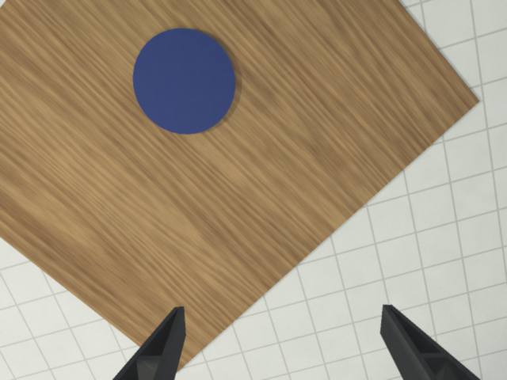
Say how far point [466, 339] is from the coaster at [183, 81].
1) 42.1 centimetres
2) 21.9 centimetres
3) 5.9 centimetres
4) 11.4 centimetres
1
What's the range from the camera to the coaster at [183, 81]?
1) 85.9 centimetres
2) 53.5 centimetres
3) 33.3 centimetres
3
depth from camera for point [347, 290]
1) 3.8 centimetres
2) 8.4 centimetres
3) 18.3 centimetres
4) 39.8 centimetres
4
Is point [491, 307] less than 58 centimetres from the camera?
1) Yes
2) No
1
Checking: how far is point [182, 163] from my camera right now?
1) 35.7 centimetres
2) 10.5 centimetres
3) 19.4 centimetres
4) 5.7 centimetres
1
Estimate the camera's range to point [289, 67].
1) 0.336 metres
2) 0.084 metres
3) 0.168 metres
1
